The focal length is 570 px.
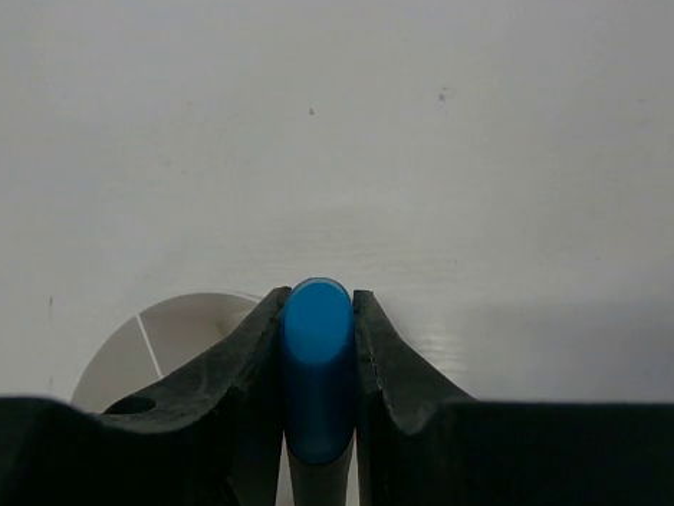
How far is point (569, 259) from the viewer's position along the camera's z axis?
0.947 ft

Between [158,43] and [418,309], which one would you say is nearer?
[418,309]

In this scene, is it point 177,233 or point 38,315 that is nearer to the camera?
point 177,233

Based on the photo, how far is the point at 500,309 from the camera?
0.972ft

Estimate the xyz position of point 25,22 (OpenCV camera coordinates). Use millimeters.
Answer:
(-256, -189, 454)

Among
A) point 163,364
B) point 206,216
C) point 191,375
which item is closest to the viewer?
point 191,375

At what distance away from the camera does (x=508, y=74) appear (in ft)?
1.034

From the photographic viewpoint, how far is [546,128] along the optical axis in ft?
0.994

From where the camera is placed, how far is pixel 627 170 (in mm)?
286

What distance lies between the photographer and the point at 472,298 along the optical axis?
0.990 ft

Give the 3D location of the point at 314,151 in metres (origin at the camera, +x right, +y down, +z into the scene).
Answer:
(-0.014, -0.063, 0.347)

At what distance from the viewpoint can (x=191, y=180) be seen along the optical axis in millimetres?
373

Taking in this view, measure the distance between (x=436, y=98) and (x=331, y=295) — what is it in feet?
0.769

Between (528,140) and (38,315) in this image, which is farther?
(38,315)

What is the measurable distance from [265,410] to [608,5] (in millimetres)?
320

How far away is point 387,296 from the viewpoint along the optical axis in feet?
1.041

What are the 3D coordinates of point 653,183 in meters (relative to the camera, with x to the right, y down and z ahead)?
(0.160, -0.035, 0.281)

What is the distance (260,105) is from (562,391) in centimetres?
24.6

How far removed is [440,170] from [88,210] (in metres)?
0.248

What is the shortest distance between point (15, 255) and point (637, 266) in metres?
0.409

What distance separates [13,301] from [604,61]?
1.367 ft

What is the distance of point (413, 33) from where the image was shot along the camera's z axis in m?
0.338

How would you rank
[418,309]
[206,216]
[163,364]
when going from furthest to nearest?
[206,216]
[418,309]
[163,364]
